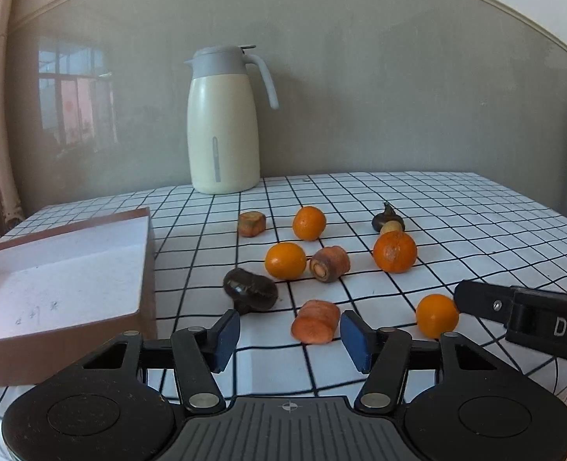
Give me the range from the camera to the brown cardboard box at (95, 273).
The distance from the camera to the brown cardboard box at (95, 273) is 264 mm.
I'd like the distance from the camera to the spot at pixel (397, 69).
The spot at pixel (397, 69) sits 557 mm from the camera.
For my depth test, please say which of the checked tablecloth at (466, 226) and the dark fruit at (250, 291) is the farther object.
For the checked tablecloth at (466, 226) versus the dark fruit at (250, 291), the deeper object is the checked tablecloth.
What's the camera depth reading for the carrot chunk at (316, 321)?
The z-distance from the camera to the carrot chunk at (316, 321) is 176 mm.
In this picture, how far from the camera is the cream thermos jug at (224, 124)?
Looking through the camera, the cream thermos jug at (224, 124) is about 457 mm away.
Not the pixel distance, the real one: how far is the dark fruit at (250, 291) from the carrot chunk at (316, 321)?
The actual distance between the dark fruit at (250, 291) and the carrot chunk at (316, 321) is close to 51 mm.
